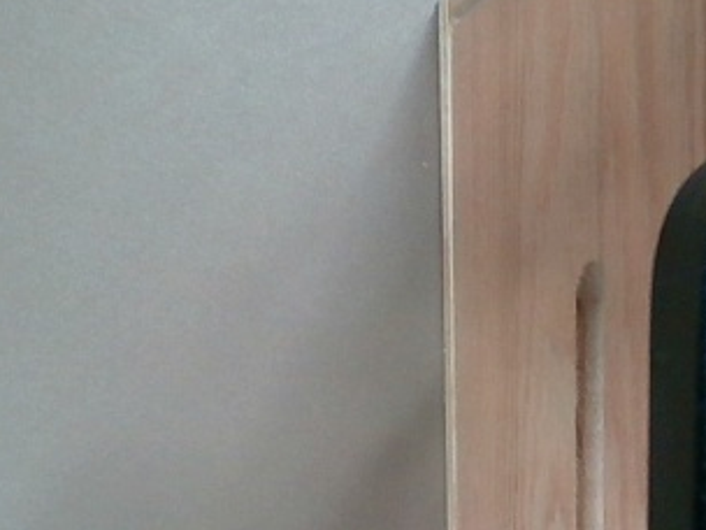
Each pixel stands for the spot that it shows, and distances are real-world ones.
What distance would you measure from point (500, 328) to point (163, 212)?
0.444 feet

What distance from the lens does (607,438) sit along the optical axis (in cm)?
20.3

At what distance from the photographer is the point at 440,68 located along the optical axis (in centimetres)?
35.7

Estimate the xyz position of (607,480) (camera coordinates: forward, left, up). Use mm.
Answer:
(203, -60, -51)

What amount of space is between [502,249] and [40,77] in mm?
176

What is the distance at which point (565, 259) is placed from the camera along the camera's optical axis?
0.756ft

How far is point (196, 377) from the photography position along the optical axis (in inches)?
13.63

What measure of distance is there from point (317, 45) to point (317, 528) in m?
0.19

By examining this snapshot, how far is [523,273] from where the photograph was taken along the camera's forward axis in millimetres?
263

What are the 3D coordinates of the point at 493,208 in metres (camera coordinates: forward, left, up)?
(0.292, -0.046, 0.018)

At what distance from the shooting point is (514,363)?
274 mm

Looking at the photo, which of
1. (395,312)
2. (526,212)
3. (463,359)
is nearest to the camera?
(526,212)

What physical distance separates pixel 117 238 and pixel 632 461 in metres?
0.22

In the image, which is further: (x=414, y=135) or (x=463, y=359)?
(x=414, y=135)

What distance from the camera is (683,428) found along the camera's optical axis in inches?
3.87

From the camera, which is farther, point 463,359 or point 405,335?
point 405,335

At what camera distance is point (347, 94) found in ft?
1.16

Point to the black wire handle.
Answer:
(704,484)
